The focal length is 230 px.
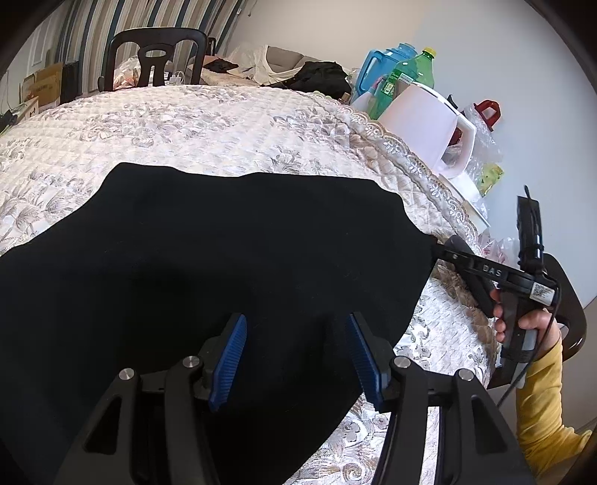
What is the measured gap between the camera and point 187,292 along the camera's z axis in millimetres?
121

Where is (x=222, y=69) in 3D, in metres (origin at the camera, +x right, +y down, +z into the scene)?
(-0.899, -2.342, 2.061)

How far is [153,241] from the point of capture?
0.417ft

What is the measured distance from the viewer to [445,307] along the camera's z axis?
0.224 meters

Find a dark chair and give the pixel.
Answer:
[156, 59]

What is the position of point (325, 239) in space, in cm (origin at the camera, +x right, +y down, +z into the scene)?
(2.6, -1.5, 19.2)

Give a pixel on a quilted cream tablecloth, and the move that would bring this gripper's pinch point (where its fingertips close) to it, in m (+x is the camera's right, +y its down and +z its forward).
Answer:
(209,123), offset (-0.128, -0.236, 0.157)

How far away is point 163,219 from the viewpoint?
141mm

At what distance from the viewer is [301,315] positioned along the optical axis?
14.0 centimetres

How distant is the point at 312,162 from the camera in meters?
0.310

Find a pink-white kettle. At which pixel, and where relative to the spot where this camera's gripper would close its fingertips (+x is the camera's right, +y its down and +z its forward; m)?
(425,127), offset (0.230, -0.263, 0.177)

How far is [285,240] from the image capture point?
17.3 centimetres

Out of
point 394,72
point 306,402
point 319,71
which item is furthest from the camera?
point 319,71

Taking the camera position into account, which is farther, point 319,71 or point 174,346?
point 319,71

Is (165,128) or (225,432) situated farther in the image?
(165,128)

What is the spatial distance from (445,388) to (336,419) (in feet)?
0.241

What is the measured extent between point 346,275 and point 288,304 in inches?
2.31

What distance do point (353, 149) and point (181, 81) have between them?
155.8 cm

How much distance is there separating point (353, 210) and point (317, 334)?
0.145m

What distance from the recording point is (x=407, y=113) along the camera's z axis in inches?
12.24
